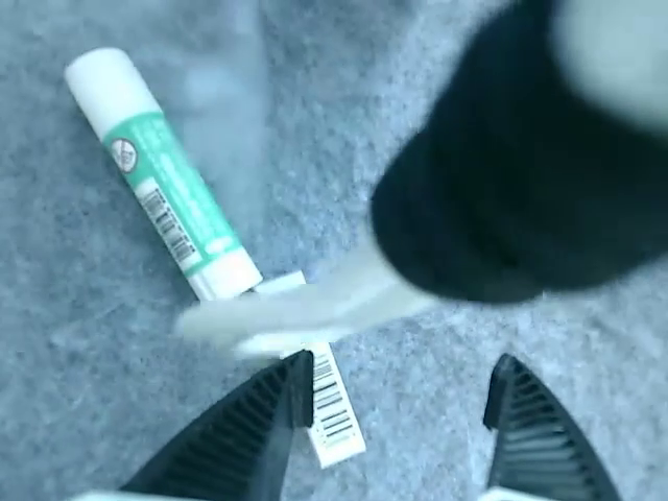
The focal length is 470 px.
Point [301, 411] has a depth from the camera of 11.3cm.
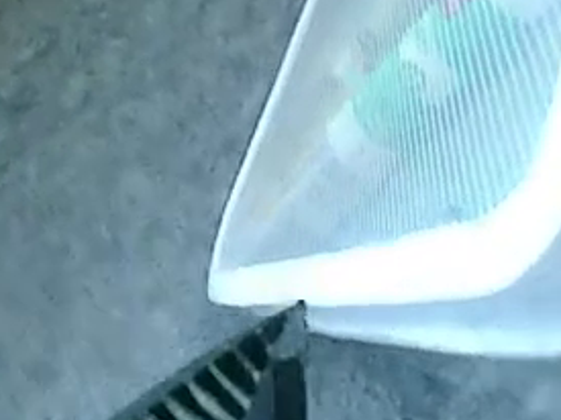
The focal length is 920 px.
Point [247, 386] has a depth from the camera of 10.7cm.
